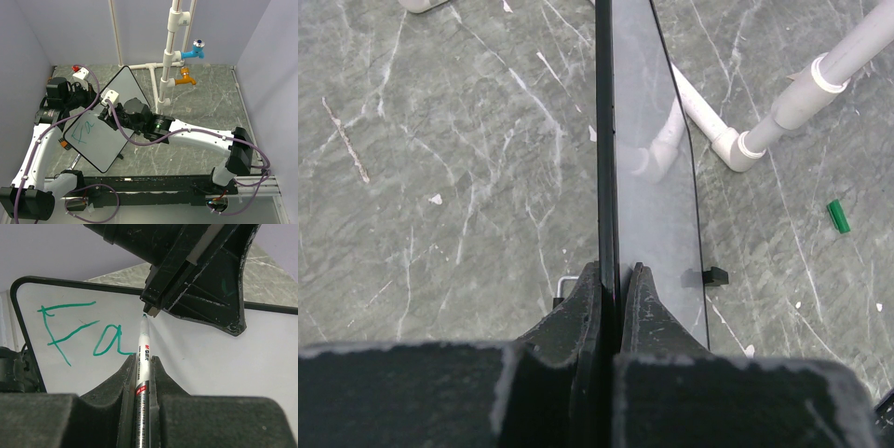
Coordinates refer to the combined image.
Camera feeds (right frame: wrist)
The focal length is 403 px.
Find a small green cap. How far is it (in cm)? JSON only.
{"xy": [838, 216], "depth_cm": 48.3}
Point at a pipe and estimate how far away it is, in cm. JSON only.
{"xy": [804, 102], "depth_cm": 34.5}
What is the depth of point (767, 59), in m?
0.542
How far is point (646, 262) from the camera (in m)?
0.160
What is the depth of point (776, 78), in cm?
53.6
